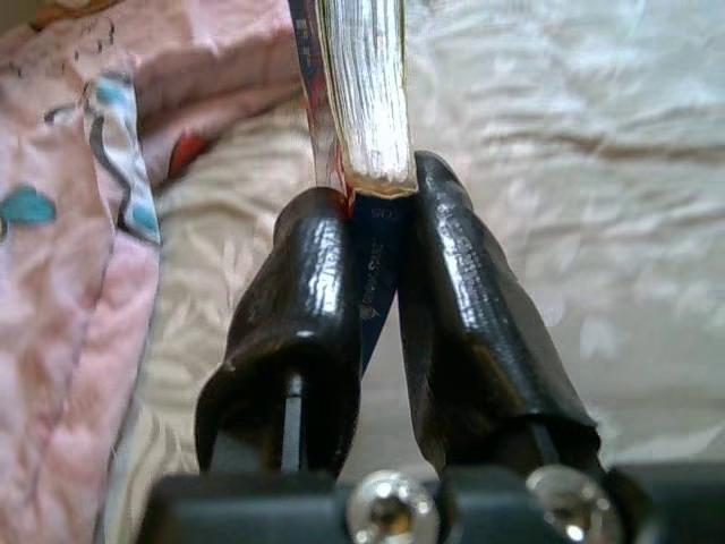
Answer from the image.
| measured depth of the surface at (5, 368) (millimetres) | 313 |
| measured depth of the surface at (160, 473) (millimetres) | 276 |
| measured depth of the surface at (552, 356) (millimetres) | 79 |
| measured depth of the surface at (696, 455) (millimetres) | 249 |
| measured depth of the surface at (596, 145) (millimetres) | 420 |
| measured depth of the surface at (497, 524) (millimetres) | 54 |
